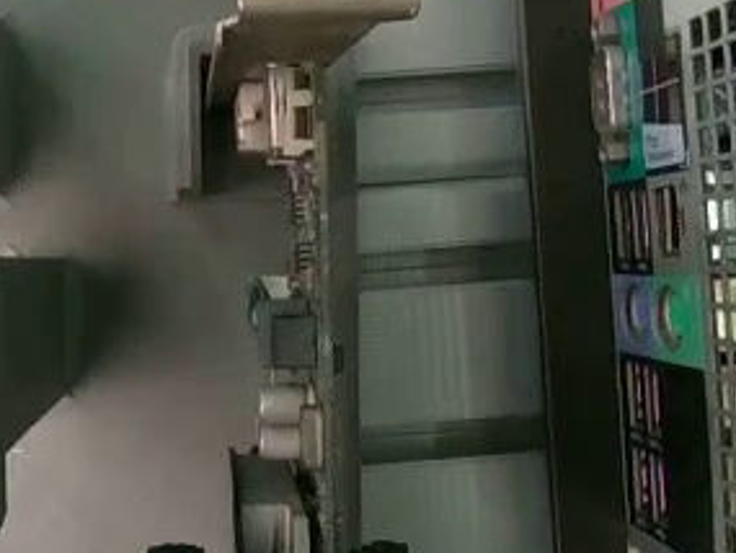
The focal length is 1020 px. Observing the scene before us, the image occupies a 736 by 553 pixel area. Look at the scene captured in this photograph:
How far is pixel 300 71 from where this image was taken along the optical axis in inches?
5.62

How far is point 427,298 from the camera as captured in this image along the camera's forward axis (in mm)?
236

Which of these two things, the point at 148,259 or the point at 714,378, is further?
the point at 148,259

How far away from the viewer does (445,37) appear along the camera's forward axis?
0.770 ft

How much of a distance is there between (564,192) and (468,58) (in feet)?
0.13

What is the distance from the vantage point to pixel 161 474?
223 mm

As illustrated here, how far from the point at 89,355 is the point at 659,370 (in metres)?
0.12

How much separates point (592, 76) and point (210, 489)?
12.1 centimetres

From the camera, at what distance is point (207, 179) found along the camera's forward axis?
0.654 feet

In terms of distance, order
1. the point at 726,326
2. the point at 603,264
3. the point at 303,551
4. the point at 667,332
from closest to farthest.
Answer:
the point at 303,551 < the point at 726,326 < the point at 667,332 < the point at 603,264

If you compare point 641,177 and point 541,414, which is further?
point 541,414

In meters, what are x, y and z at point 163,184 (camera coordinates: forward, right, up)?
(0.221, -0.045, 0.020)

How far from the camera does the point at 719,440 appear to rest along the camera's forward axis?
0.610ft

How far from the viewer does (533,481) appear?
0.786 feet

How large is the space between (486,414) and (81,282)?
9.7cm

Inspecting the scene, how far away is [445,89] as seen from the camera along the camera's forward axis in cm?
23.5

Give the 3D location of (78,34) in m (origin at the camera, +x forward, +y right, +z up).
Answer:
(0.218, -0.064, 0.053)

